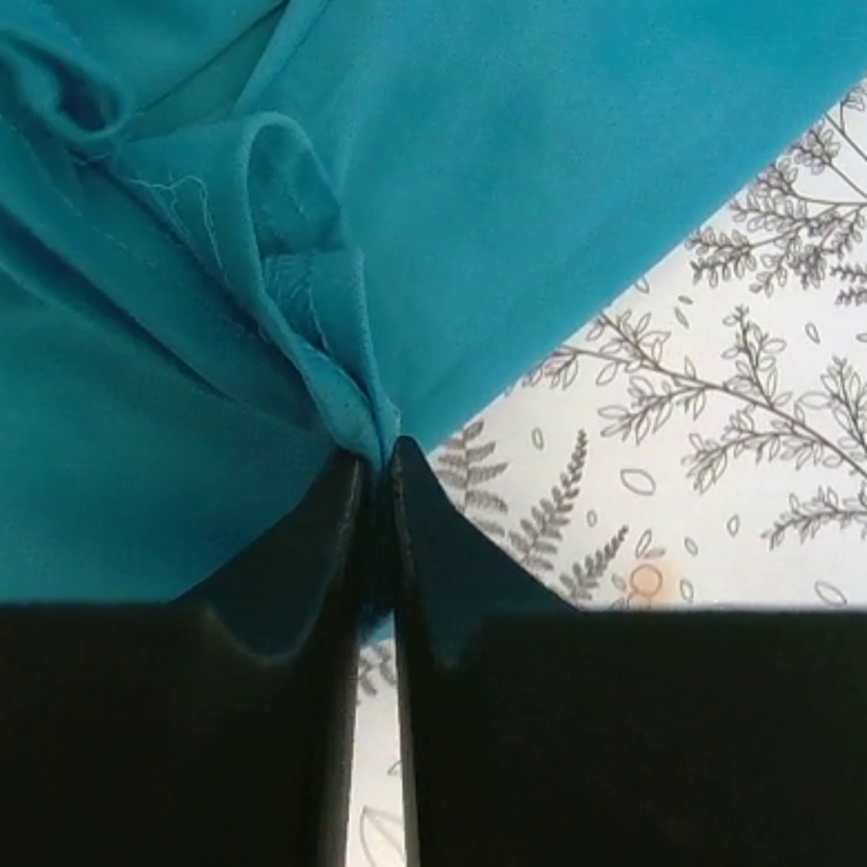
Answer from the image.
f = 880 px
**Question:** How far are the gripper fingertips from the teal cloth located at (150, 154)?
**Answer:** around 7.2 cm

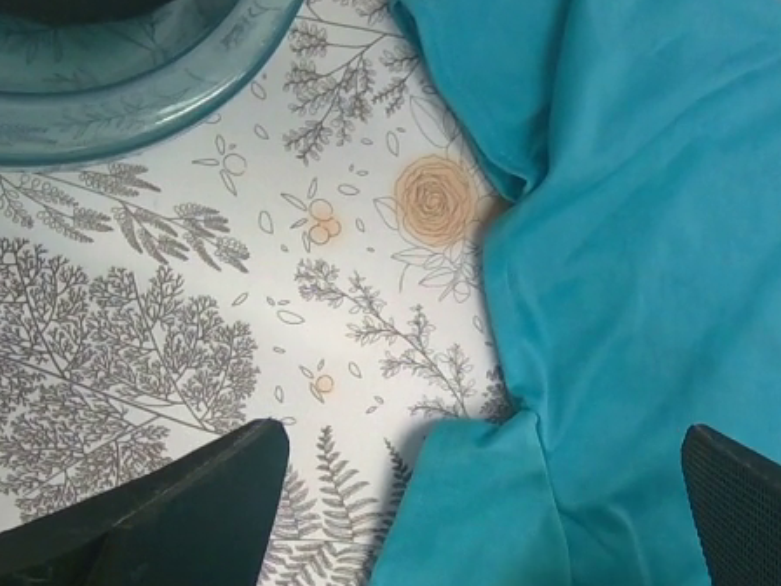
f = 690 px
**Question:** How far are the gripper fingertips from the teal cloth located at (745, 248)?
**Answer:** around 28.1 cm

